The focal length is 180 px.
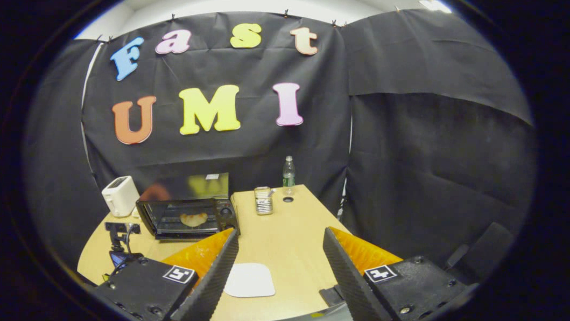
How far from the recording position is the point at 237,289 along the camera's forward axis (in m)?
0.300

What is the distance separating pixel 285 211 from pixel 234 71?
0.931 meters

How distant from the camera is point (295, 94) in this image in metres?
1.020

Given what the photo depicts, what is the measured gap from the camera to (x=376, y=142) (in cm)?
95.9

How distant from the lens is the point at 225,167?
0.987 meters

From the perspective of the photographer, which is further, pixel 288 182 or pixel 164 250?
pixel 288 182

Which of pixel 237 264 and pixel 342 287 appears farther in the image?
pixel 237 264

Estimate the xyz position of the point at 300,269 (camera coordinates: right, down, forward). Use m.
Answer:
(0.046, 0.345, 0.393)

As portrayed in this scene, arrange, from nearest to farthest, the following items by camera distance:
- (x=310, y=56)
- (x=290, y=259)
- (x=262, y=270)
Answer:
1. (x=262, y=270)
2. (x=290, y=259)
3. (x=310, y=56)

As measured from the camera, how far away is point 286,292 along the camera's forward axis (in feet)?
1.006

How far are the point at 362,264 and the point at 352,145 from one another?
121.5cm

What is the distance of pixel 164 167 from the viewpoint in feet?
2.738

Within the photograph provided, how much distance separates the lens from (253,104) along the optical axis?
0.972m

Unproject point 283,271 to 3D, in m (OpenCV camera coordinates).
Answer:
(0.000, 0.347, 0.387)

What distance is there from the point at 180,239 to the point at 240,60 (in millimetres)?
1098

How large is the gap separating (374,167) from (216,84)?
1.134 meters

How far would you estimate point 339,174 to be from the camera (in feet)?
4.201

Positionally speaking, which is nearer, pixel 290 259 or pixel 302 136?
pixel 290 259

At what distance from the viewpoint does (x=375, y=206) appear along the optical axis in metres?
1.001

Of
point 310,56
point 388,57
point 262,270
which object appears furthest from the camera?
point 310,56

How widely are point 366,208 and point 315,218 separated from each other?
639mm

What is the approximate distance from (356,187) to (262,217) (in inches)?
32.12

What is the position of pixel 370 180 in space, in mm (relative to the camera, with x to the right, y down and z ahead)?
(574, 149, 1047)
